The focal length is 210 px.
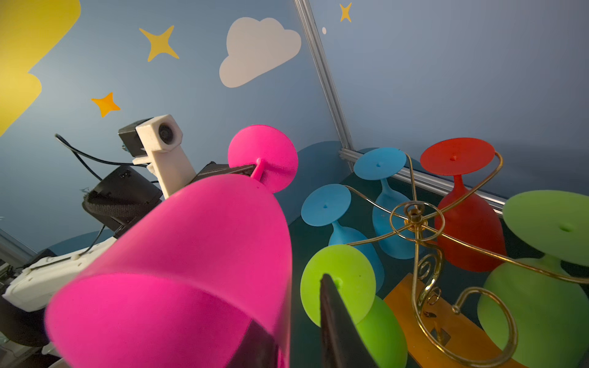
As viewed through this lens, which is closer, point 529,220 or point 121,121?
point 529,220

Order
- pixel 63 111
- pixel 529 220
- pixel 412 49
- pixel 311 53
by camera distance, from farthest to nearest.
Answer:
pixel 311 53
pixel 63 111
pixel 412 49
pixel 529 220

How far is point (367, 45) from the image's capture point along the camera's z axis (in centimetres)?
60.0

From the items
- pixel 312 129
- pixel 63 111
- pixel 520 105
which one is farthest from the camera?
pixel 312 129

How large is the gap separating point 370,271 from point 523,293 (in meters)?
0.16

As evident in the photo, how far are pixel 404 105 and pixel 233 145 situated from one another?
545 millimetres

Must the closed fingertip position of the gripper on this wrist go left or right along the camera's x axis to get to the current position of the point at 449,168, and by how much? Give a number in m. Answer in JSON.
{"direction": "right", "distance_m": 0.196}

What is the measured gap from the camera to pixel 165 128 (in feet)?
0.77

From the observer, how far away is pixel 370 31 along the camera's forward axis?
569 millimetres

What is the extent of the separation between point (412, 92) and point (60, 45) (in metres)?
0.90

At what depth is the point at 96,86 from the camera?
55.5 centimetres

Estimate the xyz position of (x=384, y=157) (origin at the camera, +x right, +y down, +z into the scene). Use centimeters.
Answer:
(14.3, -2.2, 33.2)

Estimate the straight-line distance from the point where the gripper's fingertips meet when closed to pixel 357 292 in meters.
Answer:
0.12

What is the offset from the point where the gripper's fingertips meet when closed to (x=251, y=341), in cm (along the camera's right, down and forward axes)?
(-1.4, -0.4, -3.3)

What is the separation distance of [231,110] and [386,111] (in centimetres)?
51.7

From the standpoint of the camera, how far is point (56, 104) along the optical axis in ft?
1.74

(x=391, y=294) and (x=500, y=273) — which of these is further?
(x=391, y=294)

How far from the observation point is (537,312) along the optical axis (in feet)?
0.68

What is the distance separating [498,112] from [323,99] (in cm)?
55.3

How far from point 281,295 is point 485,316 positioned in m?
0.33

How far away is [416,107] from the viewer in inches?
22.61

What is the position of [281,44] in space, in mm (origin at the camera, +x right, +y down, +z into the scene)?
(-49, -421, 729)

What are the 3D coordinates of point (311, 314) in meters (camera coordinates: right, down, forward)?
(0.016, 0.126, 0.197)

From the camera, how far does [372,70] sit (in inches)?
24.76

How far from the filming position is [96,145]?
58.5 cm

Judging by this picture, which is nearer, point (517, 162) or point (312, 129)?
point (517, 162)

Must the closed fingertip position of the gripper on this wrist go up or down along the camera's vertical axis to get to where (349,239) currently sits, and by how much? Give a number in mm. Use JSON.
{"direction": "down", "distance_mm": 49}
